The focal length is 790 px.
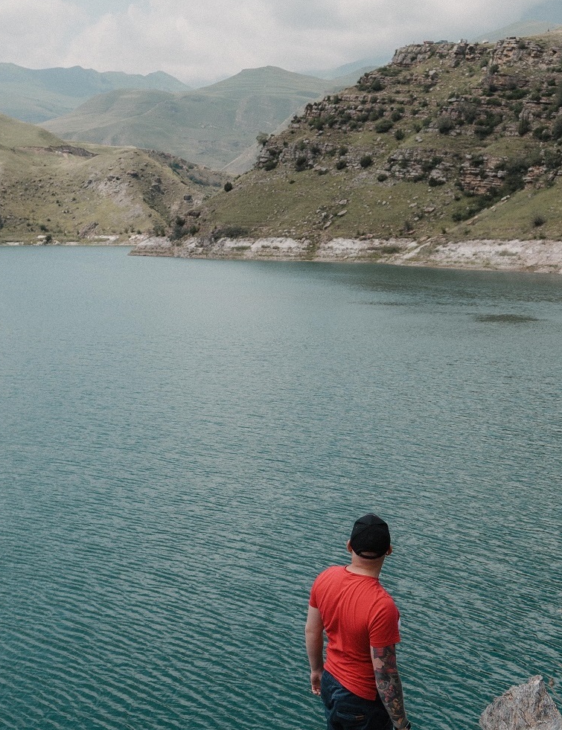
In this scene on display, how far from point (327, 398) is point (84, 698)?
30539mm

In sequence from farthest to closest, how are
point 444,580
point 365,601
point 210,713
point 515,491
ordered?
1. point 515,491
2. point 444,580
3. point 210,713
4. point 365,601

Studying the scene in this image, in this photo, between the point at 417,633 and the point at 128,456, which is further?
the point at 128,456

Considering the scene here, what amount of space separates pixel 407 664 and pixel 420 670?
0.33 m

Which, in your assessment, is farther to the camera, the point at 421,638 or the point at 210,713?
the point at 421,638

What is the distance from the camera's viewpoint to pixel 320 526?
25832 millimetres

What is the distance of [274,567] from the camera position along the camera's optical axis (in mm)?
22823

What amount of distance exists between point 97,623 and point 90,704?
3.67 metres

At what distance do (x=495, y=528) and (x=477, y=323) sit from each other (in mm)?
51931

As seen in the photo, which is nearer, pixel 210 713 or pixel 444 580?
pixel 210 713

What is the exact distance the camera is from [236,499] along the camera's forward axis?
28.4 m

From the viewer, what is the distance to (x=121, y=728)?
14971 mm

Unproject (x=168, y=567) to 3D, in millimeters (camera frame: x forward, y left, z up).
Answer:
(22687, 3288, -5950)

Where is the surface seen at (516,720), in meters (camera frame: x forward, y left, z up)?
(14.19, -4.25, -6.44)

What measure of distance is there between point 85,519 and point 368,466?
1222 centimetres

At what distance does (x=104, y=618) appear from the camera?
64.2ft

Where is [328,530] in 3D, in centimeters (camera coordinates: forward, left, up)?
(2550, -153, -538)

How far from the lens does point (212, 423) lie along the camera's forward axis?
39.0 metres

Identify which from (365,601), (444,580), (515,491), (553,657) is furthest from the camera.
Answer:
(515,491)

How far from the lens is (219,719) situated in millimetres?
15420

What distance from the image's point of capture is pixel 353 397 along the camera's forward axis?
45678mm

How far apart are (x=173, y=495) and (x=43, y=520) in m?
4.96

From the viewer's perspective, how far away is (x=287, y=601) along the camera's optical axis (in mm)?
20787
